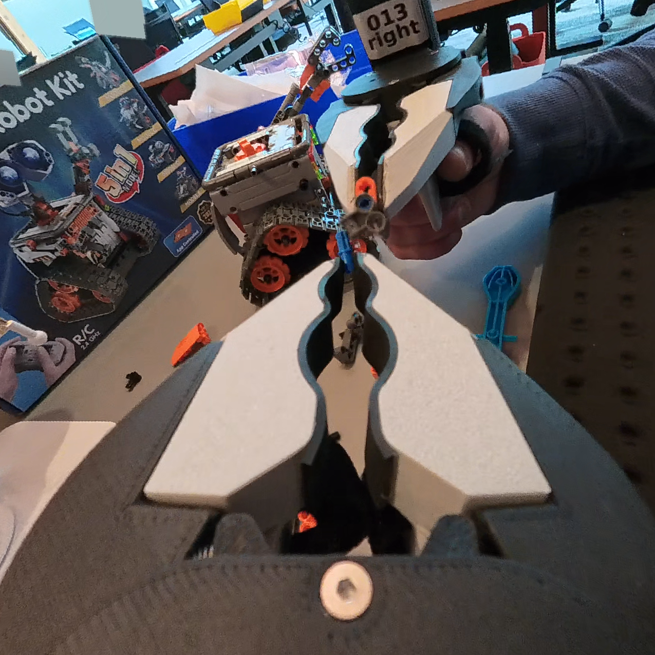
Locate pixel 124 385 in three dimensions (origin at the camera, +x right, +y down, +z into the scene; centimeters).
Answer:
(-18.5, 5.1, 39.5)

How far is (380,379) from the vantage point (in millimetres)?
85

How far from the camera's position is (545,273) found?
0.896 ft

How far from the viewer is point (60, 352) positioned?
434 millimetres

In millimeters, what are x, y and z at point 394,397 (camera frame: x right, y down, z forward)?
(13, 13, 80)

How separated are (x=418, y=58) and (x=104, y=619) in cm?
27.8

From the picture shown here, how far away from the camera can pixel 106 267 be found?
0.454 metres

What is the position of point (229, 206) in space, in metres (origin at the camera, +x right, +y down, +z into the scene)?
(-0.082, -0.103, 0.350)

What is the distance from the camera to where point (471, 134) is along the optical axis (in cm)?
19.9

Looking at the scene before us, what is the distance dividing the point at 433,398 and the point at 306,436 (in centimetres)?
2.5

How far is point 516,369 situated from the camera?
3.36 inches

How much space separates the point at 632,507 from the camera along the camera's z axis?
2.40 inches

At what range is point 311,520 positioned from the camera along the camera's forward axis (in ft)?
0.743

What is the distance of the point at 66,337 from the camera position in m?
0.435
